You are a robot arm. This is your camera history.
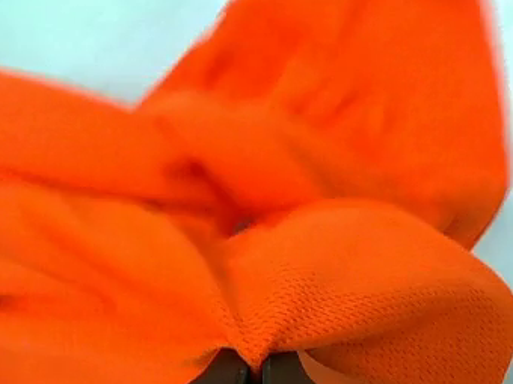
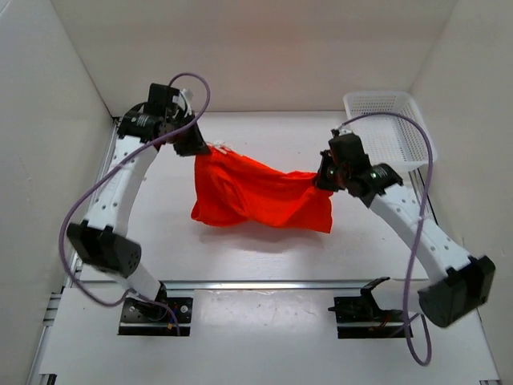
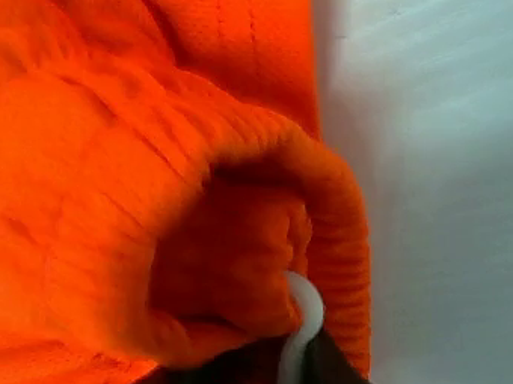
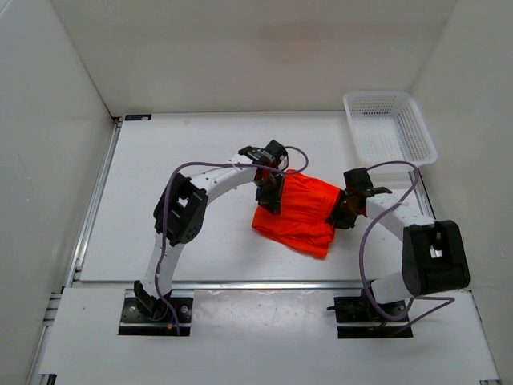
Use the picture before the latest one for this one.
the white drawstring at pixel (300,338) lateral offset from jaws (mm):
right: 9
